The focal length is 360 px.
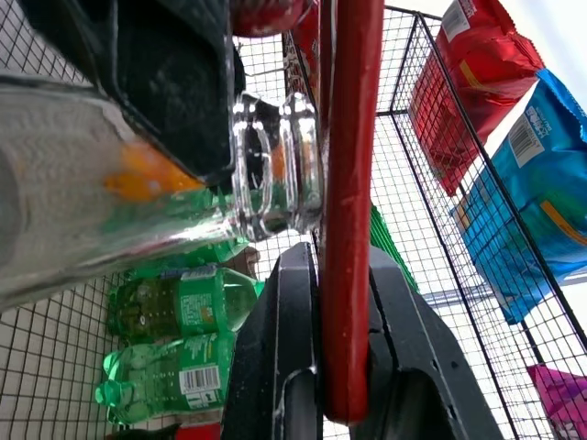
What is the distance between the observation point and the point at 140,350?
0.307 metres

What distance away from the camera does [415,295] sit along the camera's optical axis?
2.86 inches

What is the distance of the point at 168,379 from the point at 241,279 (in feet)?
0.337

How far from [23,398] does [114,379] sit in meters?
0.090

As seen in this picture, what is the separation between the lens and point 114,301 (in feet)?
1.074

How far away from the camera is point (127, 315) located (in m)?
0.319

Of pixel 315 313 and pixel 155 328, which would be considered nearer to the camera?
pixel 315 313

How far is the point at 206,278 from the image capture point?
326 mm

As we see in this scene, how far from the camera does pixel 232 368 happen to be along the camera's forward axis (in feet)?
0.203

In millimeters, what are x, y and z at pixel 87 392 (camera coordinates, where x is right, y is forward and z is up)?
(-156, 277, -134)

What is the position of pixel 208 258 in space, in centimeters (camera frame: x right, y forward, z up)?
(-7.7, 34.2, -3.6)

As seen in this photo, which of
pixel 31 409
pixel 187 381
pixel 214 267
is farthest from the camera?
pixel 214 267

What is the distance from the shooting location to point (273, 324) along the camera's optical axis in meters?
0.066

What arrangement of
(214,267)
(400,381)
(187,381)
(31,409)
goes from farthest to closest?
(214,267) → (187,381) → (31,409) → (400,381)

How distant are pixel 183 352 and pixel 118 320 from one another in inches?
2.84

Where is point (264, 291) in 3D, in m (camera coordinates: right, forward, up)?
(-0.005, 0.076, -0.015)

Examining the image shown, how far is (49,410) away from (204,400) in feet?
0.340

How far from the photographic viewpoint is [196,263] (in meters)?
0.342

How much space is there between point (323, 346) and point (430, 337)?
1.9 centimetres

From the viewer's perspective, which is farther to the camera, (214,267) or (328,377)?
(214,267)

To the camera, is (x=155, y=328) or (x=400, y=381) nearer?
(x=400, y=381)

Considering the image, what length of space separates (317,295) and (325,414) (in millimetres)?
21

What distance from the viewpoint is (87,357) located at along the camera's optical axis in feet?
0.930
